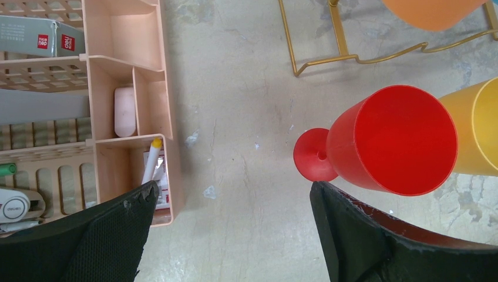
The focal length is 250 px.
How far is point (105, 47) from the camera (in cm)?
27.1
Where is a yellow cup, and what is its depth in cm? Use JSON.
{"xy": [471, 104], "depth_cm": 19.4}
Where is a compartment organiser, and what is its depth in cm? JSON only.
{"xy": [118, 45], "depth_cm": 29.5}
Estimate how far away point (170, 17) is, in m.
0.335
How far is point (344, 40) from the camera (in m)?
0.365
